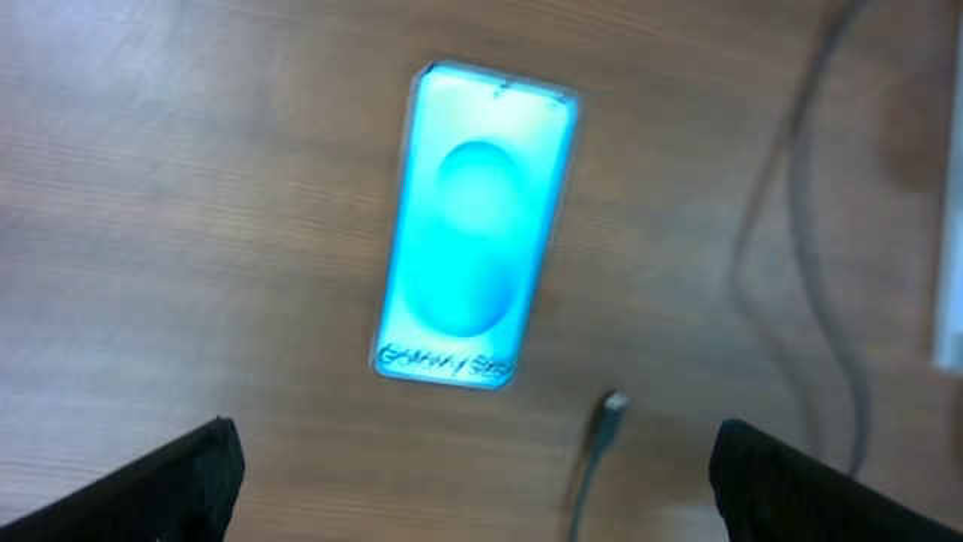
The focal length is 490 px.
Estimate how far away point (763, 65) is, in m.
0.229
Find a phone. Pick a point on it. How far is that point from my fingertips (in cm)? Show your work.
Where the fingertips would meet: at (477, 445), depth ≈ 9.5 cm
Phone: at (489, 130), depth ≈ 21.7 cm
Forward = object depth - fingertip depth = 21.7 - 9.5 = 12.2 cm
Right of the fingertips ≈ 0.4 cm
Down from the fingertips ≈ -9.7 cm
Total distance = √(forward² + right² + down²) = √(12.2² + 0.4² + (-9.7)²) = 15.6 cm
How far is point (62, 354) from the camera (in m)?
0.224
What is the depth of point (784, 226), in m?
0.255
